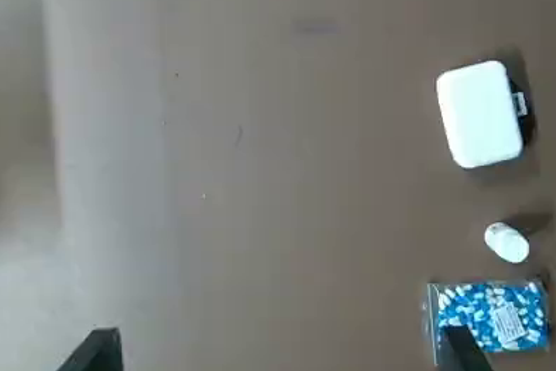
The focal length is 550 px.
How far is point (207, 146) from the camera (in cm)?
62.8
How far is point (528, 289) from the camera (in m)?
0.626
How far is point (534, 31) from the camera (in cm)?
61.7
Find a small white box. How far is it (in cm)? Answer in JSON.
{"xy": [478, 115], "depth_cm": 59.1}
